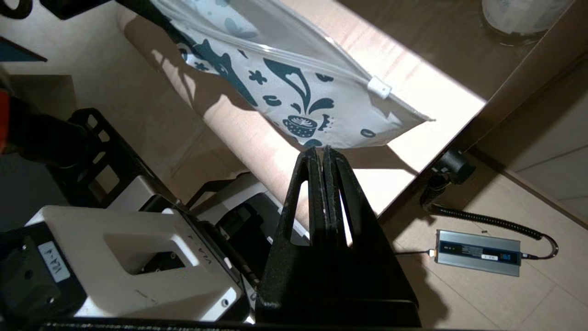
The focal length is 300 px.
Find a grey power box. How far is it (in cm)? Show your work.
Position in the image: (484, 253)
Opposite edges: (475, 269), (480, 235)
Size in the image = sqrt((480 - 475)^2 + (269 - 235)^2) = 34 px
Actual size ≈ 10.3 cm
Distance = focal length * actual size / size in the image = 300 * 10.3 / 34 = 90.9 cm
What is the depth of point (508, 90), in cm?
21.4
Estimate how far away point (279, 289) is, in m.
0.072
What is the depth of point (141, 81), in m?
1.445
